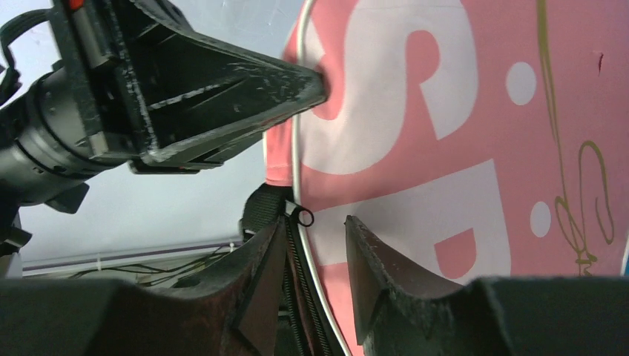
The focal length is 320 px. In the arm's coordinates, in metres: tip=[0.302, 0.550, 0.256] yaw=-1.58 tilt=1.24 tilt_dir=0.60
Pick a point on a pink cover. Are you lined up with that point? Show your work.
Pink cover: pixel (463, 144)
Where the gripper would land if lowered straight down: (315, 221)
Offset right in the picture ≈ 0.017 m
Offset up in the picture ≈ 0.039 m
Picture right, in the arm's axes = (cos(yaw), sin(yaw)) = (cos(-1.58), sin(-1.58)) = (-0.009, -1.000)
Picture up, in the arm's axes = (-sin(yaw), cos(yaw)) = (1.000, -0.009)
Move = offset right * picture right + offset up * picture up = 0.017 * (-0.009, -1.000) + 0.039 * (1.000, -0.009) = (0.039, -0.017) m
New position = tip + move = (0.302, 0.550) + (0.039, -0.017) = (0.341, 0.533) m
Length of the move = sqrt(0.039^2 + (-0.017)^2) = 0.043 m
Lined up (within 0.02 m)? 0.043 >= 0.02, so no
